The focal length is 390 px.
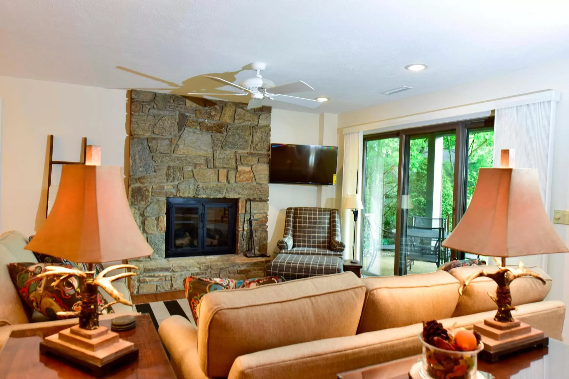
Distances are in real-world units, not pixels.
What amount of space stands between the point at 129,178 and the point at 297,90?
98.5 inches

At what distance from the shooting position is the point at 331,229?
5.39 meters

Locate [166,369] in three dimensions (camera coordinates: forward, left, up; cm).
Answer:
(126, 39, -59)

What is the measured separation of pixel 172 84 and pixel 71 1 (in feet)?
6.56

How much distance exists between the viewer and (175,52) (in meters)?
3.19

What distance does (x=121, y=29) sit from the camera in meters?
2.74

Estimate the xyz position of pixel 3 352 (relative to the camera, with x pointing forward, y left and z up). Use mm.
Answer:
(1333, 967, -561)

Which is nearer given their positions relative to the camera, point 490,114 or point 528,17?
point 528,17

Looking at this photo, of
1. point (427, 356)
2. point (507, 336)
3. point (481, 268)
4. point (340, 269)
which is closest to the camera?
point (427, 356)

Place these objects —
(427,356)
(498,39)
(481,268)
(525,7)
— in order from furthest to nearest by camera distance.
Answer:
(498,39), (525,7), (481,268), (427,356)

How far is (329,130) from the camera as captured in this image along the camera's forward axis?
5906 millimetres

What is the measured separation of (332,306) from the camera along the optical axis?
1393mm

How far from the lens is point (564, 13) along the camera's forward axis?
2346 mm

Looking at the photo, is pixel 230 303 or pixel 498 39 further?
pixel 498 39

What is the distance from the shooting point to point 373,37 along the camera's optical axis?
2.79 metres

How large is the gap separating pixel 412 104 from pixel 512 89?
1200 millimetres

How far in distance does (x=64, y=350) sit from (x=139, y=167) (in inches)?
143

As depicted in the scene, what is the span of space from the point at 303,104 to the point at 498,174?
268 cm

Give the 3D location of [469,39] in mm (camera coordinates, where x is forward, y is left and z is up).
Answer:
(2779, -1329, 1081)

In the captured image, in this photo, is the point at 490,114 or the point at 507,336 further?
the point at 490,114

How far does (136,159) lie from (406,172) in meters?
3.37

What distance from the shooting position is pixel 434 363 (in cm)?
111

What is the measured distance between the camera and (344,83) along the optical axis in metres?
4.09
